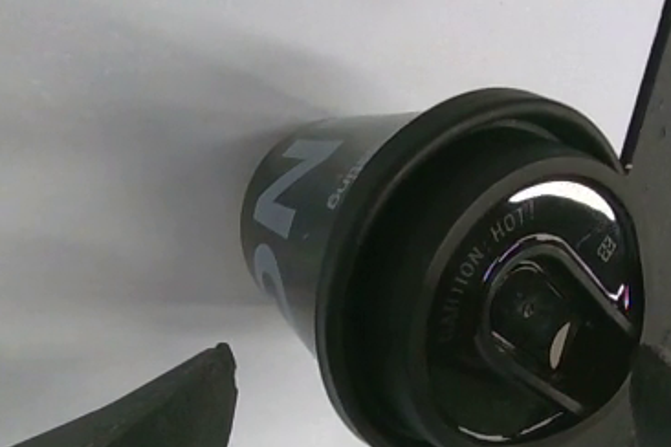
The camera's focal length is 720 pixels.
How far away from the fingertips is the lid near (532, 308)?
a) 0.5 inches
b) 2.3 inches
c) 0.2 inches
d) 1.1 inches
d)
